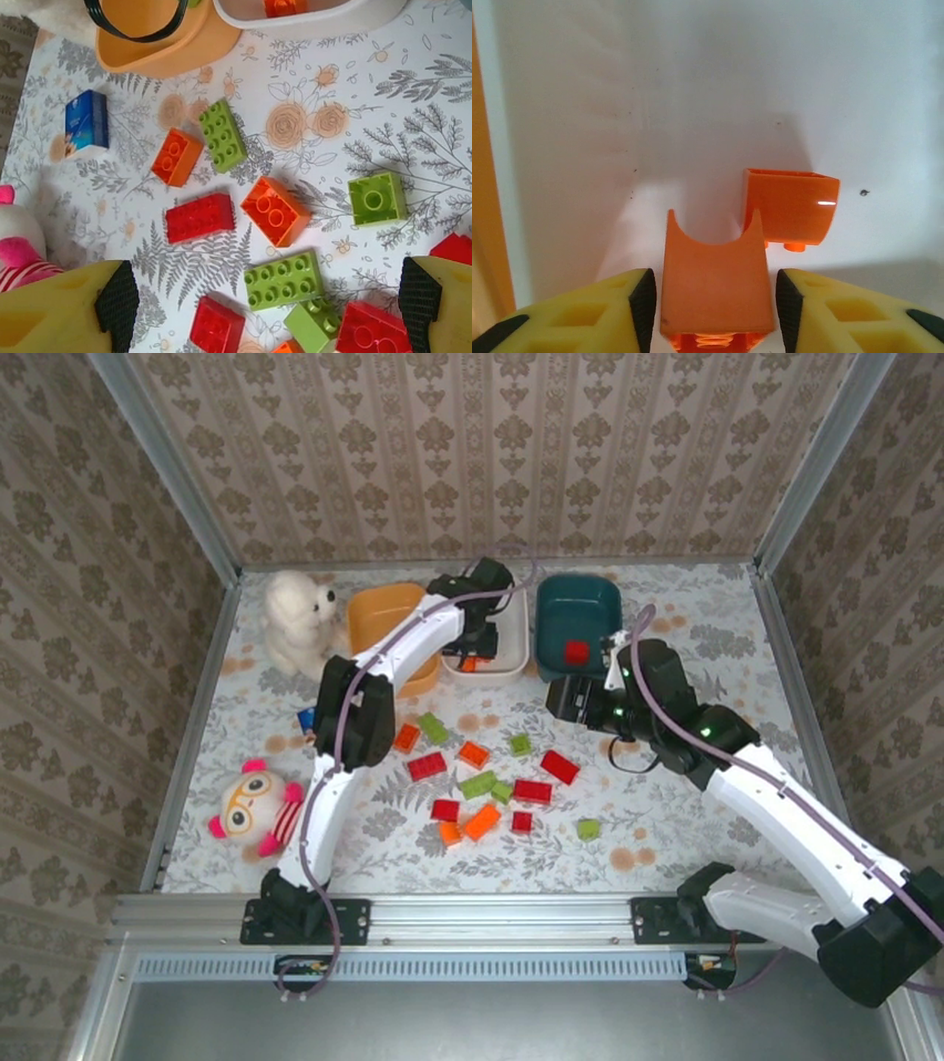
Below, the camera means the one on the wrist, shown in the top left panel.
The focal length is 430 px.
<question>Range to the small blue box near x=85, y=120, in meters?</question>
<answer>Maybe 0.504 meters.</answer>
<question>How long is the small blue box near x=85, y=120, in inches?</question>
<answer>close to 3.2 inches</answer>
